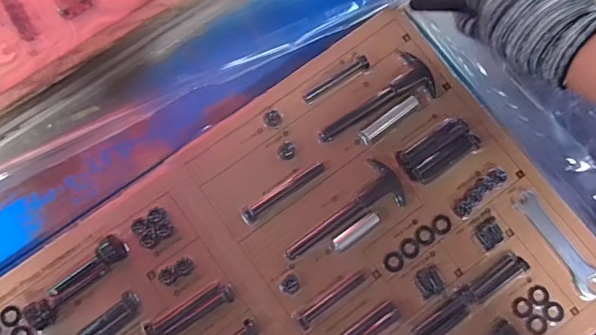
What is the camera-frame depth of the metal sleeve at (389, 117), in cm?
45.6
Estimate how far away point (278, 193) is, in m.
0.435
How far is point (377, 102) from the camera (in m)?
0.443
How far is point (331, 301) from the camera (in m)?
0.419
